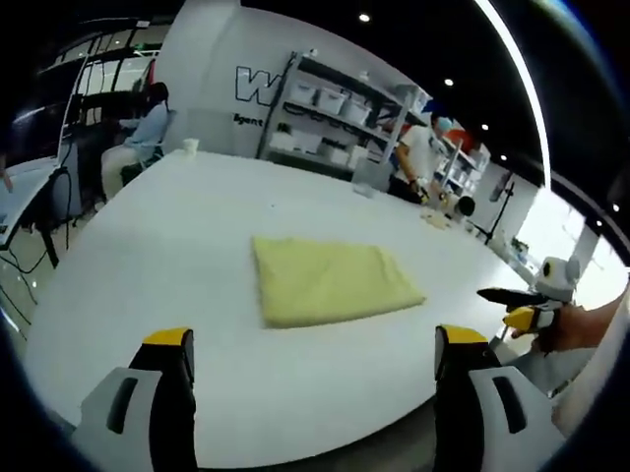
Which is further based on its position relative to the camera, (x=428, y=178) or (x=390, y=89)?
(x=390, y=89)

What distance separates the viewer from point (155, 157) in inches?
56.30

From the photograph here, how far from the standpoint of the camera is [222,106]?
2026 millimetres

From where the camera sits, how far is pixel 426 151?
1.444 meters

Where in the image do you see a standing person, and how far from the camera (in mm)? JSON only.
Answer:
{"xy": [418, 156], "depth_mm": 1473}

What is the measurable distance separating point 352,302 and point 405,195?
1.519 m

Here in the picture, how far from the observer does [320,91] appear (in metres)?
1.878

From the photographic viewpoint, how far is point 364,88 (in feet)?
7.075

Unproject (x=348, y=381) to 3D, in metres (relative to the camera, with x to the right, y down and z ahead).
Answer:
(0.038, 0.186, 0.219)

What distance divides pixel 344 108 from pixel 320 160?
0.703 m

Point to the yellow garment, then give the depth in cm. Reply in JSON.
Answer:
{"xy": [329, 282], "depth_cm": 38.0}

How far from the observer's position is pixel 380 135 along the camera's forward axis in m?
2.282

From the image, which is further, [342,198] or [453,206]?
[453,206]

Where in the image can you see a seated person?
[138, 138]

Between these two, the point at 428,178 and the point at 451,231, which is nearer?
the point at 451,231

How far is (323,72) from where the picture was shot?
193.9cm

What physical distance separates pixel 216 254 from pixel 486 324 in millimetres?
701

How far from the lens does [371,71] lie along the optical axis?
91.85 inches

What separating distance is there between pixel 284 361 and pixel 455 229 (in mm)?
1647

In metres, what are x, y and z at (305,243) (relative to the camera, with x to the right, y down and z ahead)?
(-0.031, 0.018, 0.475)
